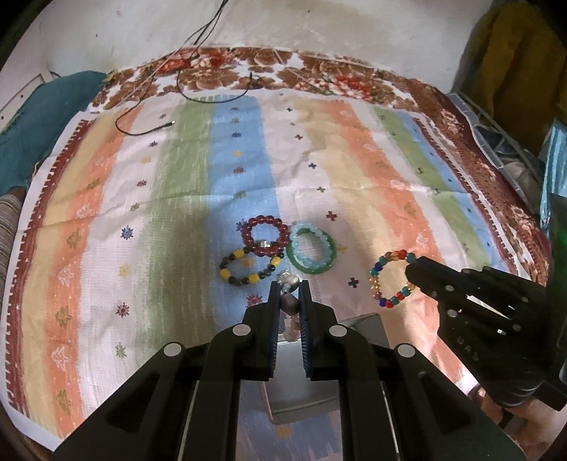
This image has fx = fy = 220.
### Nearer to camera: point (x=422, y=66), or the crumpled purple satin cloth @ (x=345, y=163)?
Not in frame.

